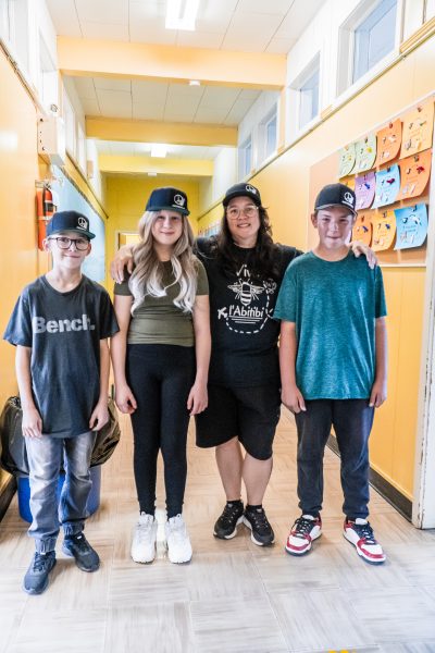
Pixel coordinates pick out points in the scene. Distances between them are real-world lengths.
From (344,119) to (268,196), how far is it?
175cm

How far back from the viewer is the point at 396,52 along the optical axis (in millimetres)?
2262

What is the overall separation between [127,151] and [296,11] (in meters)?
4.90

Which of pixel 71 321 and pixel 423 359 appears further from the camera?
pixel 423 359

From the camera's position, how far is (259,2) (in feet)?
10.4

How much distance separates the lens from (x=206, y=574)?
1721 millimetres

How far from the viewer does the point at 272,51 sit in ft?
12.9

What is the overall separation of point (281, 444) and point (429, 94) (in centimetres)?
216

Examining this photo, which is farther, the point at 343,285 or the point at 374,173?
the point at 374,173

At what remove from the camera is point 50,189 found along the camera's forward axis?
9.59ft

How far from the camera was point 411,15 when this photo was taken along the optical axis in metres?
2.15

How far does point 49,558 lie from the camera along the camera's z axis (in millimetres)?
1683

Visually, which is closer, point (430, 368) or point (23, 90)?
point (430, 368)

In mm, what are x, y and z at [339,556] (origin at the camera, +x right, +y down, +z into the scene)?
(484, 910, 1843)

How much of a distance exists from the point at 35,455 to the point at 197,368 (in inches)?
25.5

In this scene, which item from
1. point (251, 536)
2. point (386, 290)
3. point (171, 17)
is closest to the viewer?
point (251, 536)

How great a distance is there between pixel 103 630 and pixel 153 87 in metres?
4.72

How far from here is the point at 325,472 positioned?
266 centimetres

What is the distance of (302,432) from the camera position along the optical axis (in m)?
1.85

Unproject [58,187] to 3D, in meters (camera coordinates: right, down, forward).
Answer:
(-1.22, -1.06, 3.57)

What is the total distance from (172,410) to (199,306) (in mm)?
399

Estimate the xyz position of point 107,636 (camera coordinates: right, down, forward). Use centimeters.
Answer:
(-33, 94, 141)

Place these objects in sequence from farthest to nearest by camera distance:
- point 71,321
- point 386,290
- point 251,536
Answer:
point 386,290
point 251,536
point 71,321
